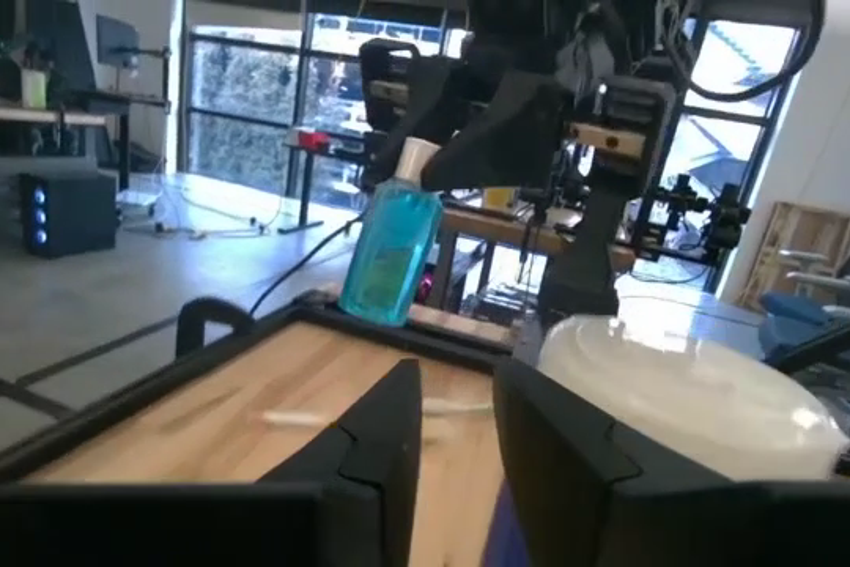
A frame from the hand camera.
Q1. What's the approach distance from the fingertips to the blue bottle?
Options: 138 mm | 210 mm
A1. 138 mm

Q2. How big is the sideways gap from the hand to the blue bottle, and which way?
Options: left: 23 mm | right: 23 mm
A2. left: 23 mm

